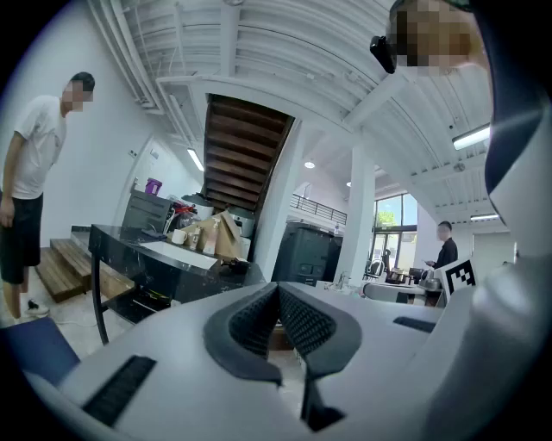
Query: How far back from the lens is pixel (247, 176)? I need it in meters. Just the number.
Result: 2.34
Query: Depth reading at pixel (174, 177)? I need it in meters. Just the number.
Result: 2.88
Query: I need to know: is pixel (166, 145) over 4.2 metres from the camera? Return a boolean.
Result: false
